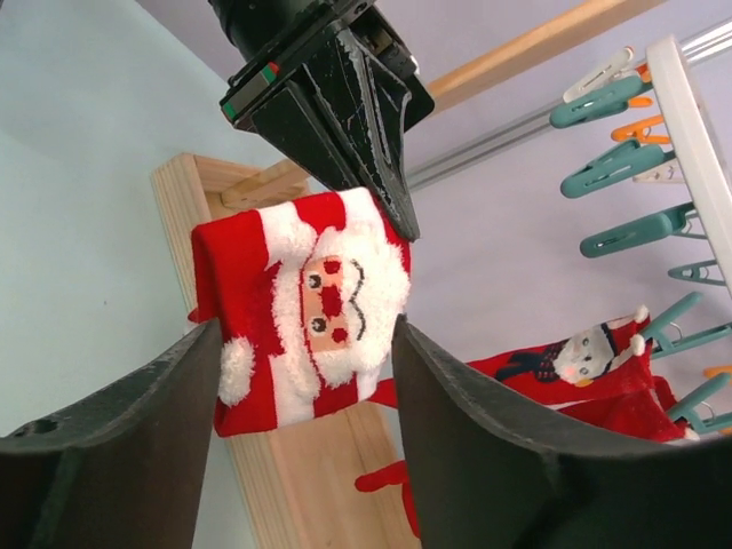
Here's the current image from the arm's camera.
Toward the red sock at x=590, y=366, the teal clothespin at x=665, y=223 must move in the image in this vertical direction: down.
The gripper backs away from the teal clothespin by moving to the left.
Vertical direction of the teal clip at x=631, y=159 from the red sock in the frame: up
To be horizontally centred in the photo, the teal clip would need to move left.
